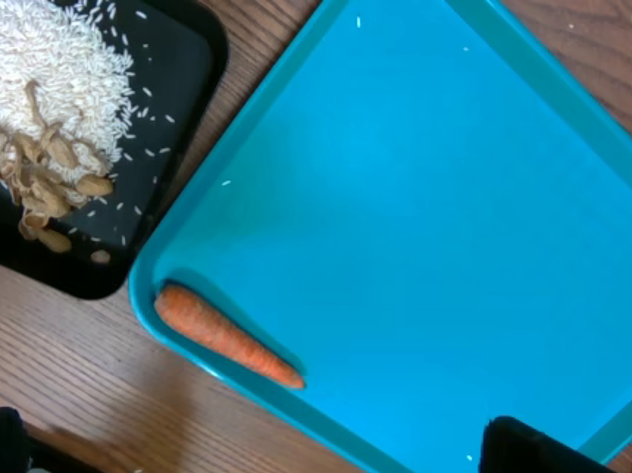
**Question:** my fingertips and the carrot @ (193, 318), less than 10 centimeters apart? Yes or no?
**Answer:** no

